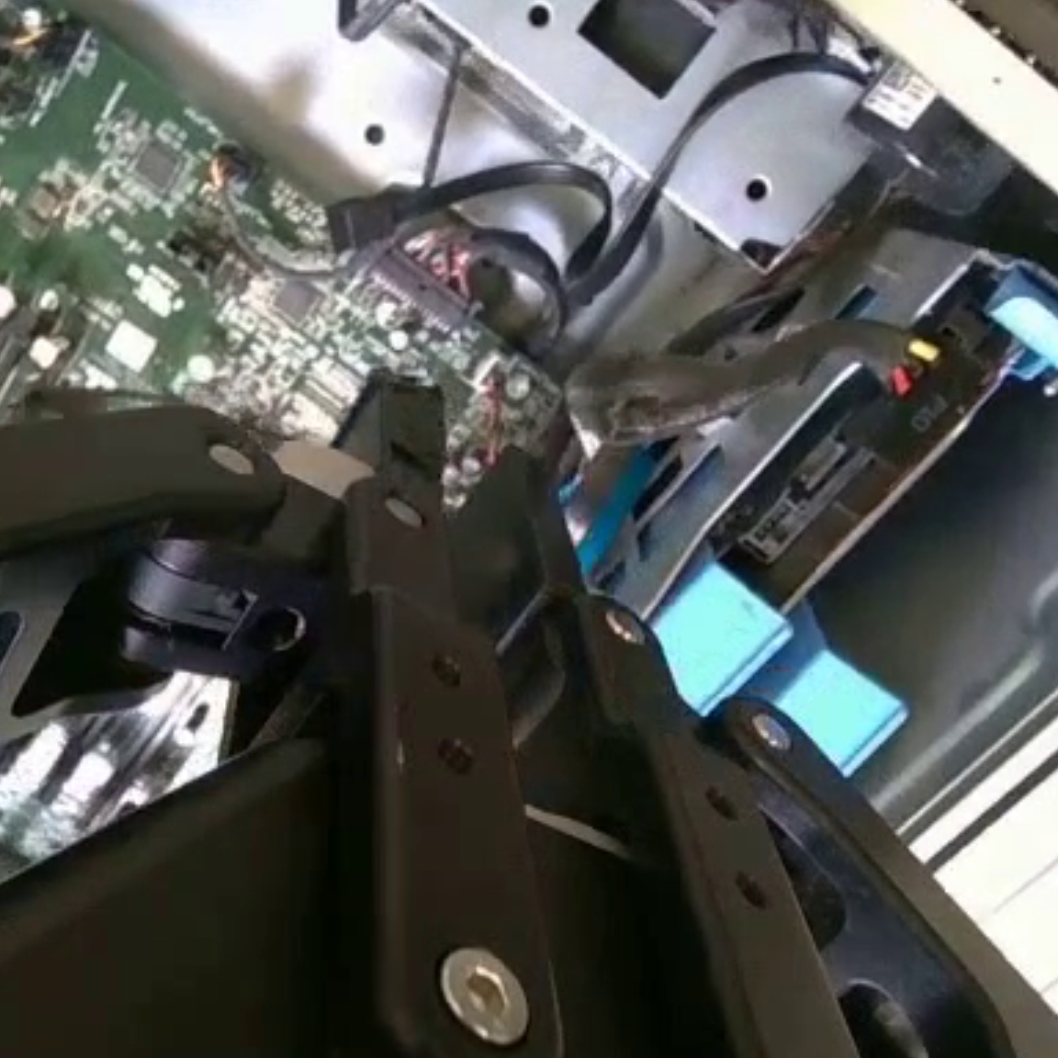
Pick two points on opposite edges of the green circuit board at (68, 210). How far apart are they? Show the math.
Actual size ≈ 8.5 cm
Edges: (8, 291), (167, 80)
Size in pixels = √((167 − 8)² + (291 − 80)²) = 264 px
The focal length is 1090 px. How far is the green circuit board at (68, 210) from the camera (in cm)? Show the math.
Depth = focal length × actual size / size in pixels = 1090 × 8.5 / 264 = 35.1 cm
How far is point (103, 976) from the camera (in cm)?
6.2
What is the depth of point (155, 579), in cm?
10.1
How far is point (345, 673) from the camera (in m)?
0.09
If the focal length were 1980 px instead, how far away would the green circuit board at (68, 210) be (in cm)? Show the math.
Depth = focal length × actual size / size in pixels = 1980 × 8.5 / 264 = 63.8 cm
